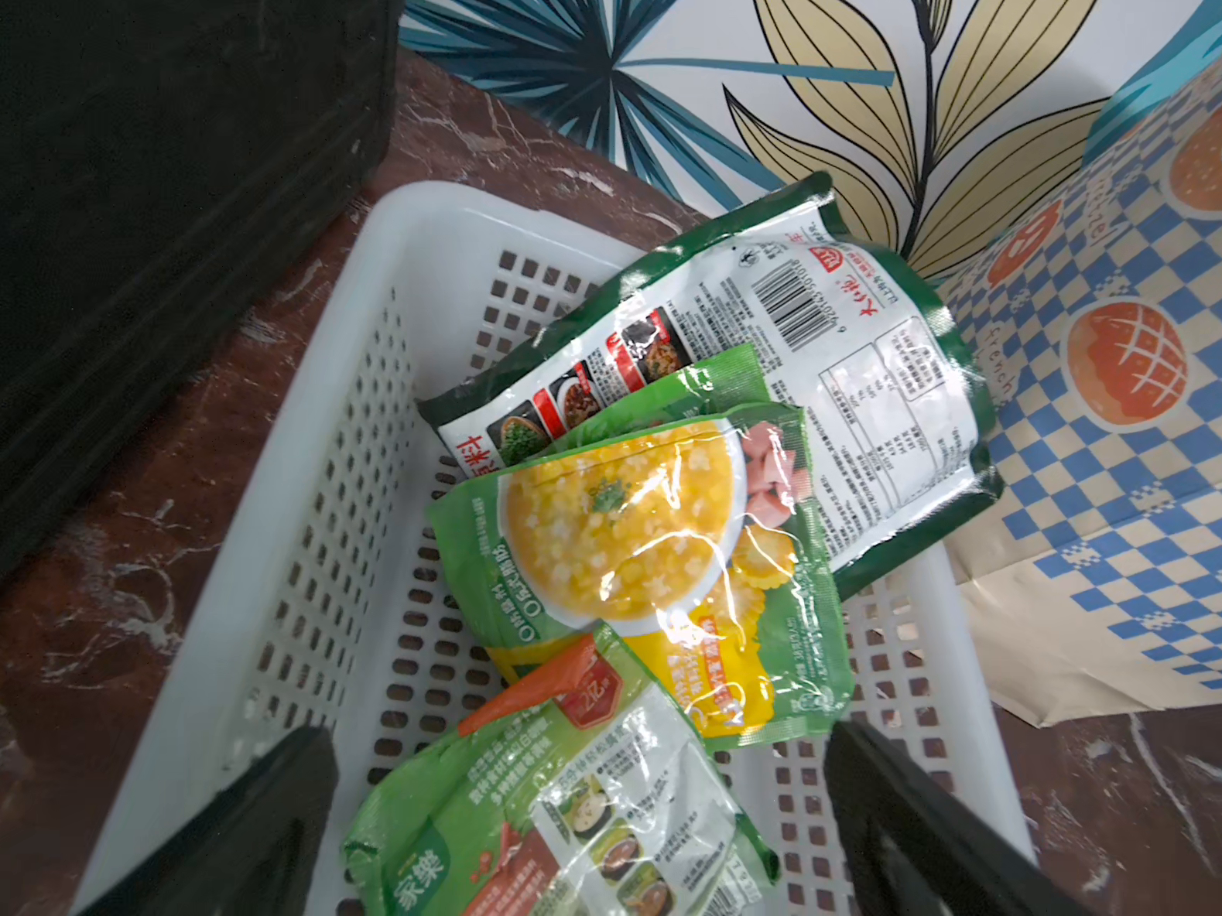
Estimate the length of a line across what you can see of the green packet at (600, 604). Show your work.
True size ≈ 14.6 cm
Edge pixels: (472, 630), (827, 560)
Size in the image = √((827 - 472)² + (630 - 560)²) = 362 px
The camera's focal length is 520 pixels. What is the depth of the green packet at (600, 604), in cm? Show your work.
Depth = focal length · true size / size in the image = 520 · 14.6 / 362 = 21.0 cm
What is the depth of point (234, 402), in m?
0.248
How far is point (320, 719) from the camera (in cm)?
17.5
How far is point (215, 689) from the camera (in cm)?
11.7
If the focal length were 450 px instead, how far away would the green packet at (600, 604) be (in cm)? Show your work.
Depth = focal length · true size / size in the image = 450 · 14.6 / 362 = 18.1 cm
